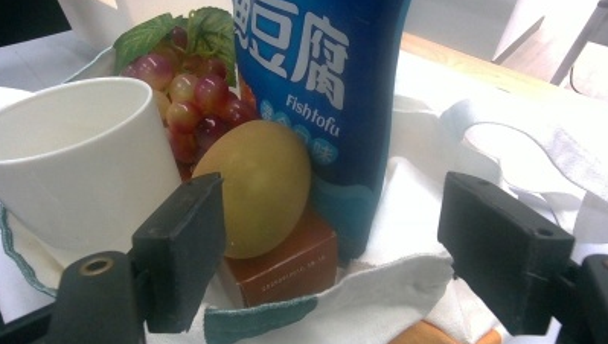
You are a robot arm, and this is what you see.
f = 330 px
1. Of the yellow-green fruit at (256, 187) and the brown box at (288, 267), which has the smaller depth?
the yellow-green fruit
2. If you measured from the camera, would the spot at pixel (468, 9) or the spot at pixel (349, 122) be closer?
The spot at pixel (349, 122) sits closer.
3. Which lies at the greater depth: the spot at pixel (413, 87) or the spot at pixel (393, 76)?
The spot at pixel (413, 87), by depth.
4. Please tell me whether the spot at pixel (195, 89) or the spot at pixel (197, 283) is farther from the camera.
the spot at pixel (195, 89)
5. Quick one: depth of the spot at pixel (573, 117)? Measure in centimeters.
39 cm from the camera.
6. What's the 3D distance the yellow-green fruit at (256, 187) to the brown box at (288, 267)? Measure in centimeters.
About 5 cm apart.
